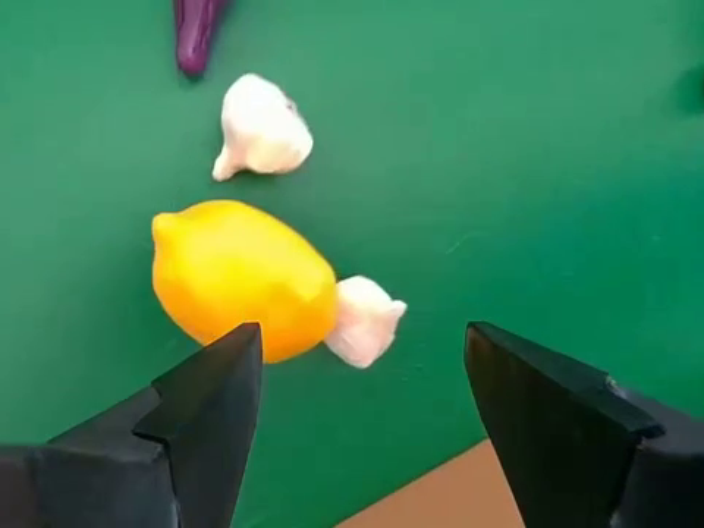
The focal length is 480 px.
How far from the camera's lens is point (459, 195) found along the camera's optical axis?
0.715 feet

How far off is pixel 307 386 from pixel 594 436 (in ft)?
0.493

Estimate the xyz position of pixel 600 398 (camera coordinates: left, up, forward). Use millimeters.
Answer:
(-36, -20, 71)

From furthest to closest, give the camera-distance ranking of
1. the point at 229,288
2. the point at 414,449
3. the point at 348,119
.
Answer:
the point at 414,449, the point at 348,119, the point at 229,288

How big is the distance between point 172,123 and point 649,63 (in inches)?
9.00

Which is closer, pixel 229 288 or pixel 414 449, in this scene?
pixel 229 288

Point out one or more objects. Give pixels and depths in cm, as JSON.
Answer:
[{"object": "yellow lemon", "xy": [242, 279], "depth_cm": 14.8}, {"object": "purple eggplant", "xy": [195, 34], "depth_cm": 16.6}, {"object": "garlic bulb", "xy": [363, 319], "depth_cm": 18.6}]

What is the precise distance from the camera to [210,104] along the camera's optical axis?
0.182m

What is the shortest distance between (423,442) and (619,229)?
144 millimetres

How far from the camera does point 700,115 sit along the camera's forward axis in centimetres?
25.6

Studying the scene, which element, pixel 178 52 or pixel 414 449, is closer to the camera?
pixel 178 52

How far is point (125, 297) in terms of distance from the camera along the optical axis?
0.178 meters

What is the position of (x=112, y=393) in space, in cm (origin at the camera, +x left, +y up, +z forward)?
(9.5, -5.1, 18.0)

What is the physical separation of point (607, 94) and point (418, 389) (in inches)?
6.63

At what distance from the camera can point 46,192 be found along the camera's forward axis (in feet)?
0.546

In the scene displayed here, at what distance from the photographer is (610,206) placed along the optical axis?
0.244 meters

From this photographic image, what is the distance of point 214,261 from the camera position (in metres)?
0.147

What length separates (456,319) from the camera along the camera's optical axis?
223 mm
